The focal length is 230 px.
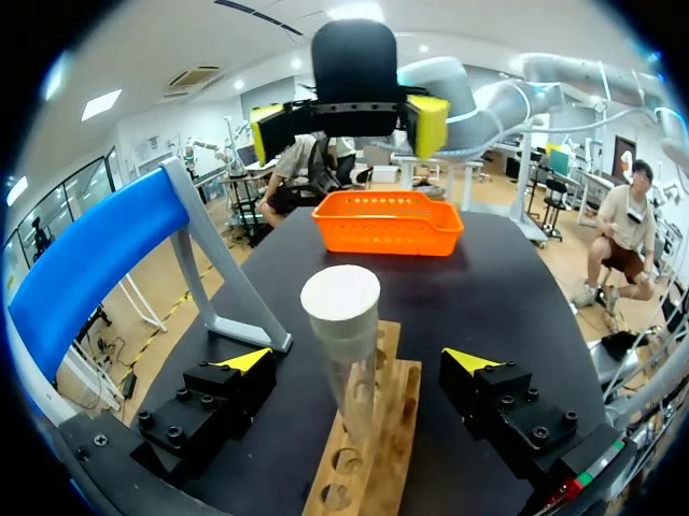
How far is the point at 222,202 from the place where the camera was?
378.1cm

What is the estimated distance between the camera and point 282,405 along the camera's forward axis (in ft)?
0.745

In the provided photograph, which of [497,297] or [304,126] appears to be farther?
[497,297]

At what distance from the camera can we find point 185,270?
24.1 cm

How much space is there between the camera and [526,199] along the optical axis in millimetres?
2746

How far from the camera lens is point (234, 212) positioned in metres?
2.610

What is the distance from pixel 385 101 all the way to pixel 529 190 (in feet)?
13.831

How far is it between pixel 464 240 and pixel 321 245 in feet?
1.084

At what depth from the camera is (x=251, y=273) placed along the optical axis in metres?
0.447

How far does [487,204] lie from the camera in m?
2.340

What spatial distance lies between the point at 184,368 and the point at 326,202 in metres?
0.439

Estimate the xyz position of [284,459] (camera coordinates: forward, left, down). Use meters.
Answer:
(0.172, 0.075, 0.204)

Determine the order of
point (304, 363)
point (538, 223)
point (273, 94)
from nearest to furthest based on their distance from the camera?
point (304, 363) < point (538, 223) < point (273, 94)

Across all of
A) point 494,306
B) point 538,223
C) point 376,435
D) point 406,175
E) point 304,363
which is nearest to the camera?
point 376,435

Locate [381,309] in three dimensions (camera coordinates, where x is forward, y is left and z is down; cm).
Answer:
(34.4, -4.0, 6.1)

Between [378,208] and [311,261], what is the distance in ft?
0.687

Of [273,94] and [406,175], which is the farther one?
[273,94]

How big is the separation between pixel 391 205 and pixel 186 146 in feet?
8.361

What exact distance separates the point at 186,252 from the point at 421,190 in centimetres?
218.5

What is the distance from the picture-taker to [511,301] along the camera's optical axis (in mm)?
321

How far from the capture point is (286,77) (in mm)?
3815

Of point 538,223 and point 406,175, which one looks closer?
point 406,175

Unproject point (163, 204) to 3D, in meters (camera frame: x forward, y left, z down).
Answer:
(0.153, 0.182, -0.061)
